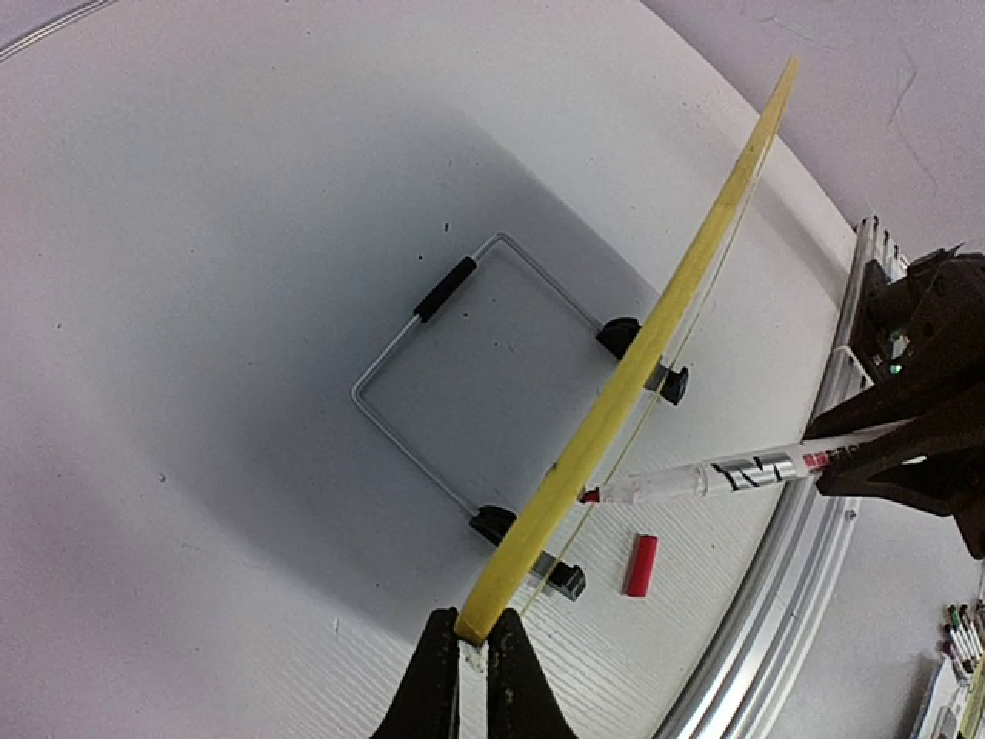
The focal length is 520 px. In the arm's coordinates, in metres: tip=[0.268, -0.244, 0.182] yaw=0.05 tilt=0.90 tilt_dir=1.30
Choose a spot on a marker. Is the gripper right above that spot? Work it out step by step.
Marker: at (774, 465)
Spot straight below the gripper: (354, 585)
Error right in the image ~ 0.084 m
Error up in the image ~ 0.034 m
Image right, in the arm's axes = (cos(yaw), sin(yaw)) = (cos(0.05), sin(0.05)) = (0.999, 0.050)
Image up, in the arm's axes = (-sin(yaw), cos(yaw)) = (-0.050, 0.999)
Move = error right * image right + error up * image up = 0.084 * (0.999, 0.050) + 0.034 * (-0.050, 0.999) = (0.082, 0.038) m
New position = tip + move = (0.268, -0.244) + (0.082, 0.038) = (0.350, -0.206) m
Length of the move = sqrt(0.082**2 + 0.038**2) = 0.090 m
Lined up (within 0.02 m)? 0.090 >= 0.02, so no
